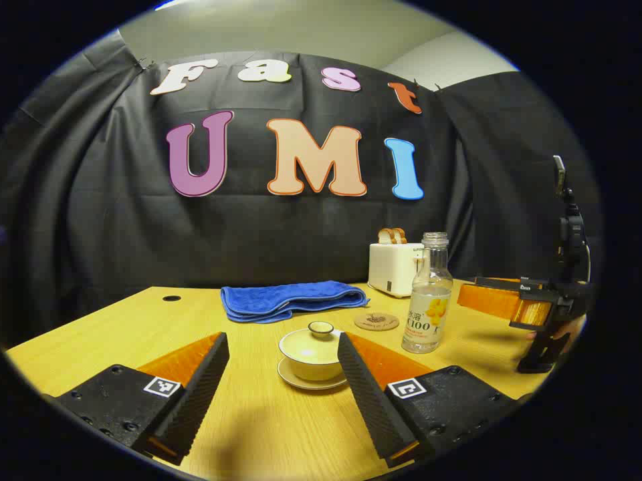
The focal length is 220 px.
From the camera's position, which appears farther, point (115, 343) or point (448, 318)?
point (448, 318)

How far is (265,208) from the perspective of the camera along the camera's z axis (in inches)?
25.98

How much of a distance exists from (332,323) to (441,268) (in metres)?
0.25

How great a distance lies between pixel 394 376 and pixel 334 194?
0.68 m

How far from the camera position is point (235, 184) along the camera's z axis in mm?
627

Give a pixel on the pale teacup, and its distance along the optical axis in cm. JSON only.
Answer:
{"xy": [311, 354], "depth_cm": 18.6}

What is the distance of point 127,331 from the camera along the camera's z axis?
0.23 metres

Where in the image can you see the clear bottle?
(428, 294)

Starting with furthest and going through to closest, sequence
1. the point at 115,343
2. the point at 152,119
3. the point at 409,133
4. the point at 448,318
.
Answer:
1. the point at 409,133
2. the point at 152,119
3. the point at 448,318
4. the point at 115,343

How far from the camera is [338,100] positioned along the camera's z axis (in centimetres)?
72.4

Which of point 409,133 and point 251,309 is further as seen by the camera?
point 409,133

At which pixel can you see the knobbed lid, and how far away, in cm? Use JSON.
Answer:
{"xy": [319, 329], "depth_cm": 20.7}

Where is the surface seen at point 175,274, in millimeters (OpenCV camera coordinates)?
(-481, 130, 588)

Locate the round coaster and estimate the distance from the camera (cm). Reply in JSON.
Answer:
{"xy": [376, 321], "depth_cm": 39.3}

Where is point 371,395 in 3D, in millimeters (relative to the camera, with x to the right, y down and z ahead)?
(28, 80, 73)

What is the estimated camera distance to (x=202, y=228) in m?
0.61

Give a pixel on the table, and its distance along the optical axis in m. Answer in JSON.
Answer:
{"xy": [125, 327], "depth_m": 0.245}

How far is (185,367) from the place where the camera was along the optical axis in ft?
0.25

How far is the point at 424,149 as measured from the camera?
82.0 cm

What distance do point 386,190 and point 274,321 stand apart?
0.64 m

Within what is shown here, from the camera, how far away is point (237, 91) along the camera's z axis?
0.62 m

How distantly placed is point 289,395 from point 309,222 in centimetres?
58.4
